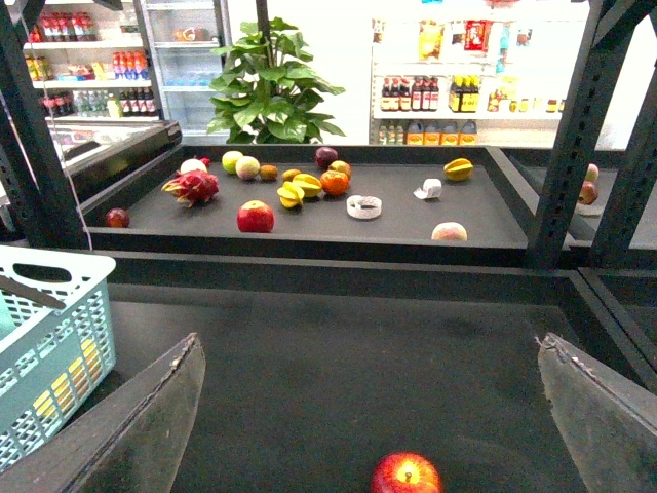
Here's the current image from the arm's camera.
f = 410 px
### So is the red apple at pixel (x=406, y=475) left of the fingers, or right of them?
Right.

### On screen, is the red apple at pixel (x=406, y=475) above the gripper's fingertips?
No.

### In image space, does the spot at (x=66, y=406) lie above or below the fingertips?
Below.

